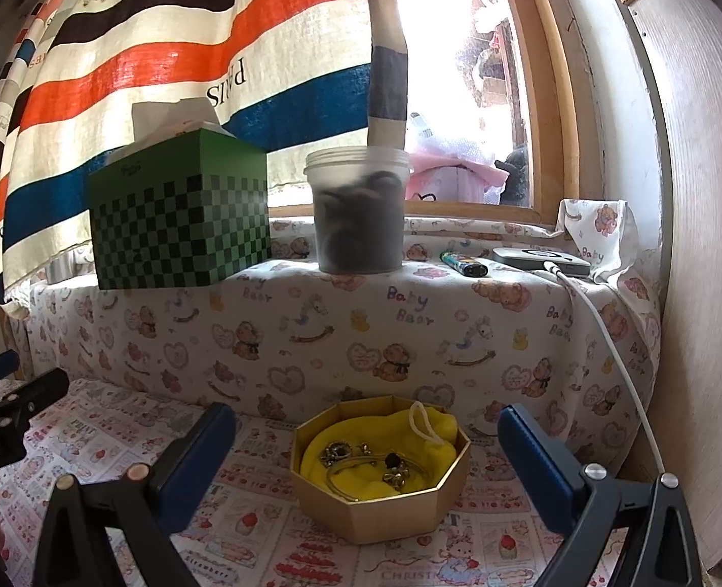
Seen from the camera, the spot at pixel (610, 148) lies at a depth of 25.6 cm.
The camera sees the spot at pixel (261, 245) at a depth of 33.1 cm.
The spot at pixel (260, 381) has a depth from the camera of 27.5 cm.
